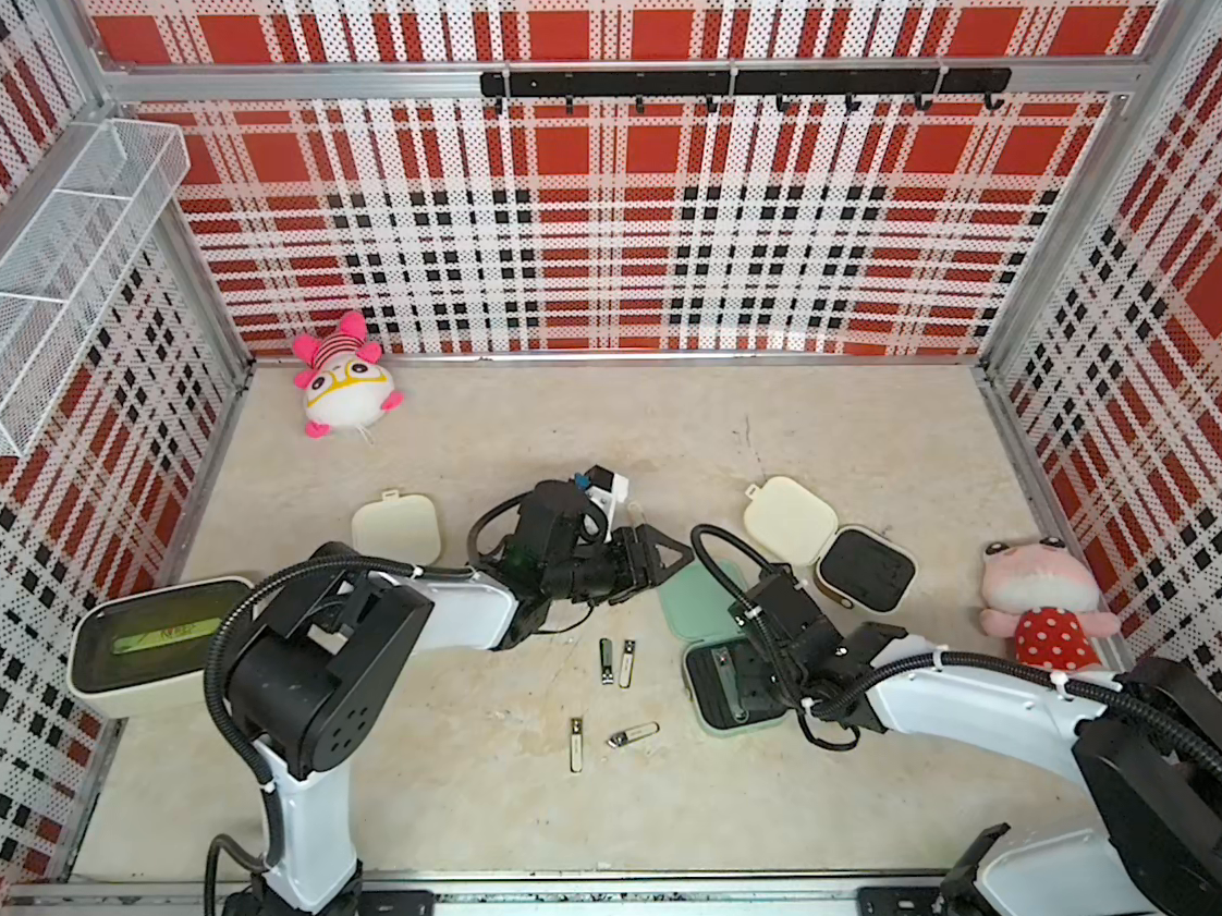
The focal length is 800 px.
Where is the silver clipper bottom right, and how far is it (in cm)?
(628, 735), 86.5 cm
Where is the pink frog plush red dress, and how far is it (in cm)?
(1041, 597), 91.9 cm
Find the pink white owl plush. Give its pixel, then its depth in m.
(345, 381), 1.104 m
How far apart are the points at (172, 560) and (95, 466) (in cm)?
19.8
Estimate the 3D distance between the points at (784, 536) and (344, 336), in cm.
69.4
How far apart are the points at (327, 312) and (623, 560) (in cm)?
66.3
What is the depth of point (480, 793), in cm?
84.2
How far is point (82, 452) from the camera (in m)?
0.902
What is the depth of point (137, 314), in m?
1.021
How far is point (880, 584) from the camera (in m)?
0.977
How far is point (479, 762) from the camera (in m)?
0.857
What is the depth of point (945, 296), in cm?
119.6
